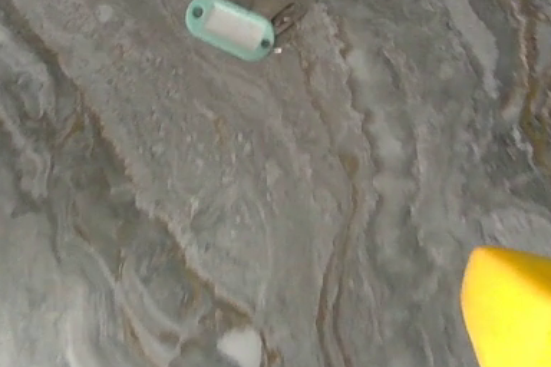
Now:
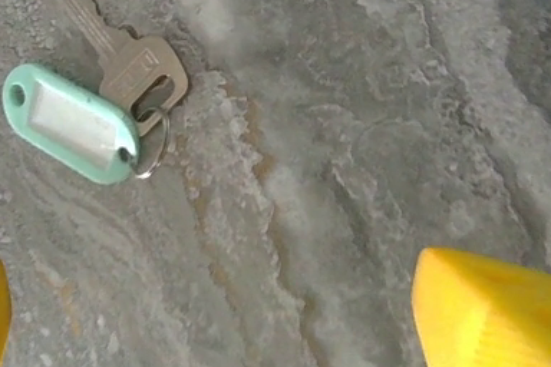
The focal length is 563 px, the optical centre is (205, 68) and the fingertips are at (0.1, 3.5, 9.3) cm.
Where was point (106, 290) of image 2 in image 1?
[245, 119]
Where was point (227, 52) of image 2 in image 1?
out of view
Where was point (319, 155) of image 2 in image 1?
[376, 43]
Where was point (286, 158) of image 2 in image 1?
[358, 45]
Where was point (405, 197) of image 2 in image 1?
[419, 61]
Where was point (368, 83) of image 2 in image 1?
[403, 10]
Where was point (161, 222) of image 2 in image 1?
[283, 80]
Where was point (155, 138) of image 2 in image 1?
[284, 36]
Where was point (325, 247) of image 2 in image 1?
[377, 87]
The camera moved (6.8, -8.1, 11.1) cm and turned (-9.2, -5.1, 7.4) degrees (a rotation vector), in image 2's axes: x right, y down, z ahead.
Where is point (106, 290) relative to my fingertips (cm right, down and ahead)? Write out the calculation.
In image 1: (245, 119)
Lens distortion: small
With the camera's turn undone = (245, 119) rotated by (9.2, 5.1, -7.4) degrees = (296, 20)
Parallax in y = 20 - 290 = -270 px
Pixels from centre = 20 - 68 = -48 px
Depth = (focal length * move down - pixels from centre * move ahead) / parallax = (563 * (-8.1) - (-48) * 11.1) / (-270) = (-4560.3 - (-532.8)) / (-270) = -4027.5 / (-270) = 14.9 cm
Right of the camera = (x - centre x) * depth / focal length = (106 - 205) * 14.9 / 563 = -2.6 cm
Down from the camera = (y - centre y) * depth / focal length = (290 - 68) * 14.9 / 563 = 5.9 cm
Offset = (right, down, depth) - fingertips = (-2.6, 5.9, 14.9) - (0.1, 3.5, 9.3) = (-2.7, 2.4, 5.6) cm
Is that point where the fingertips would close? no
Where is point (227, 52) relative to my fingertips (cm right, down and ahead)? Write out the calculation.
In image 1: out of view, so can't triangulate
Depth by eye ≈ 13.7 cm
Right of the camera = (x - centre x) * depth / focal length = (227 - 205) * 13.7 / 563 = 0.5 cm
Down from the camera = (y - centre y) * depth / focal length = (52 - 68) * 13.7 / 563 = -0.4 cm
Offset = (right, down, depth) - fingertips = (0.5, -0.4, 13.7) - (0.1, 3.5, 9.3) = (0.4, -3.9, 4.4) cm
Is that point where the fingertips would close? no
